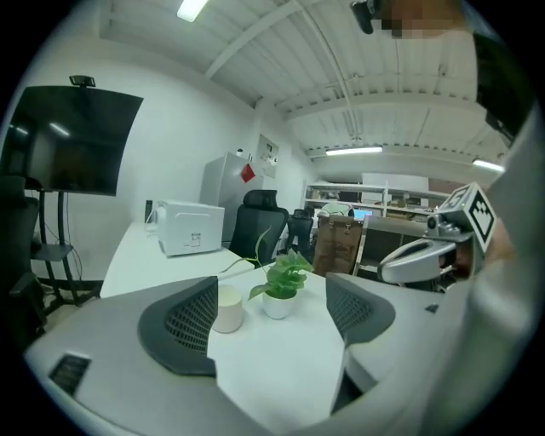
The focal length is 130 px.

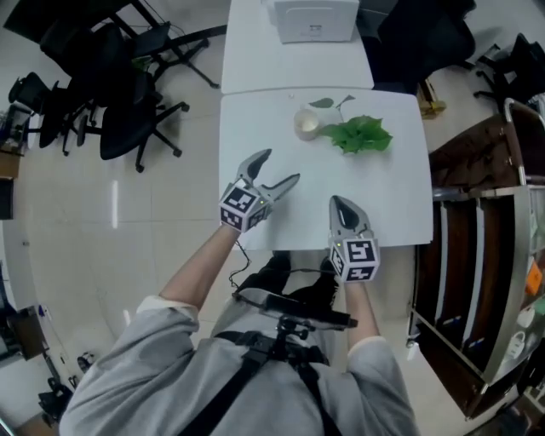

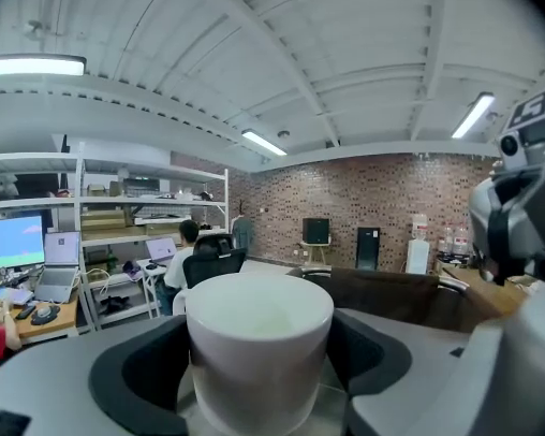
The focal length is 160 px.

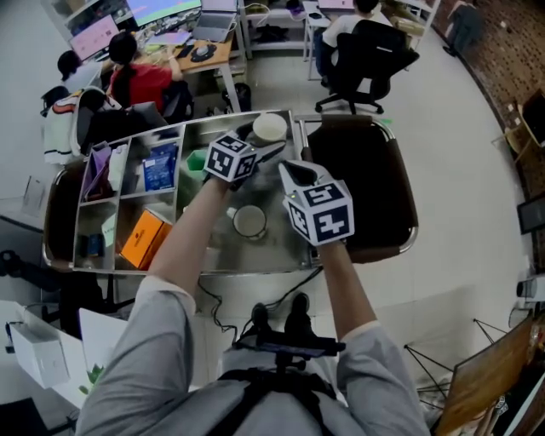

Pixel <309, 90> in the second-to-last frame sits 1.7 meters from the camera.
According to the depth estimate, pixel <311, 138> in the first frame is 2.7 meters from the camera.
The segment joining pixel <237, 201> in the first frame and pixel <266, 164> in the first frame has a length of 1.0 meters.
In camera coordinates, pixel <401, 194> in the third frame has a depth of 2.6 meters.
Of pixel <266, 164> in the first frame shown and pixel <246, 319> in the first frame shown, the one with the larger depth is pixel <266, 164> in the first frame shown.
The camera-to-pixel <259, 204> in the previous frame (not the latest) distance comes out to 4.3 meters.
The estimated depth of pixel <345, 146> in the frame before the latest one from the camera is 3.1 meters.
